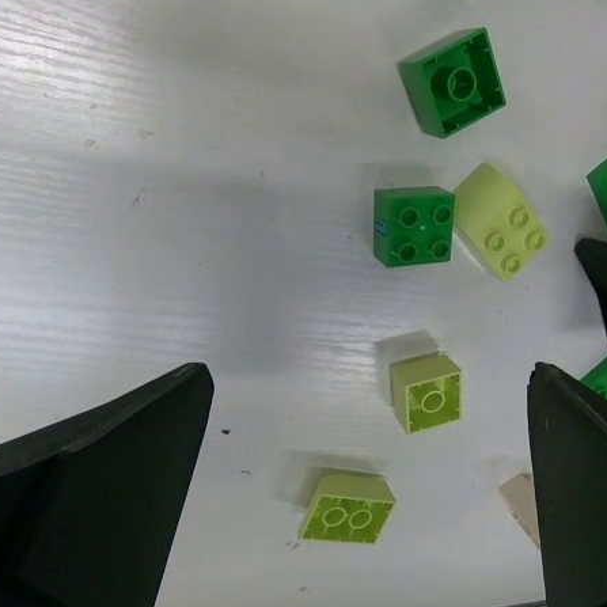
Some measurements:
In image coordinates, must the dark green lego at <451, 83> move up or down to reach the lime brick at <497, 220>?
down

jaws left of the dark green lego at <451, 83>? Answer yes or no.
yes

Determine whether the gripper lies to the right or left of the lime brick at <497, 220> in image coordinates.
left

